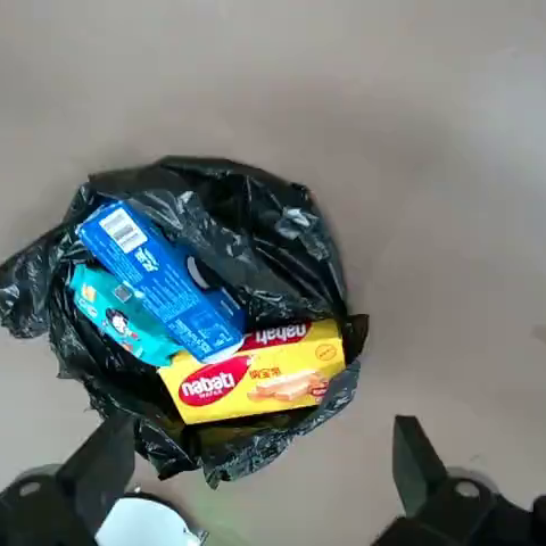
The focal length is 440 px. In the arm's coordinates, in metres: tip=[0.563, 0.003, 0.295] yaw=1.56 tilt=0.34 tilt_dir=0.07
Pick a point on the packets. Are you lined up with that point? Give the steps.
Packets: pixel (255, 373)
Spot straight below the gripper: (276, 202)
Offset right in the image ≈ -0.028 m
Offset up in the image ≈ -0.194 m
Image right, in the arm's axes = (cos(yaw), sin(yaw)) = (cos(1.56), sin(1.56)) = (0.011, 1.000)
Image up, in the arm's axes = (-sin(yaw), cos(yaw)) = (-1.000, 0.011)
Move = offset right × image right + offset up × image up = -0.028 × (0.011, 1.000) + (-0.194) × (-1.000, 0.011) = (0.194, -0.030) m
Target = tip + move = (0.563, 0.003) + (0.194, -0.030) = (0.757, -0.027) m
Length of the move = √(0.194² + (-0.030)²) = 0.196 m
Lined up (within 0.02 m)? 0.196 ≥ 0.02, so no
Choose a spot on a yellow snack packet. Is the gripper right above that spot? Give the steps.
Yellow snack packet: pixel (278, 381)
Spot straight below the gripper: (276, 202)
Offset right in the image ≈ -0.003 m
Offset up in the image ≈ -0.205 m
Image right, in the arm's axes = (cos(yaw), sin(yaw)) = (cos(1.56), sin(1.56)) = (0.011, 1.000)
Image up, in the arm's axes = (-sin(yaw), cos(yaw)) = (-1.000, 0.011)
Move = offset right × image right + offset up × image up = -0.003 × (0.011, 1.000) + (-0.205) × (-1.000, 0.011) = (0.205, -0.005) m
Target = tip + move = (0.563, 0.003) + (0.205, -0.005) = (0.768, -0.002) m
Length of the move = √(0.205² + (-0.005)²) = 0.205 m
Lined up (within 0.02 m)? 0.205 ≥ 0.02, so no
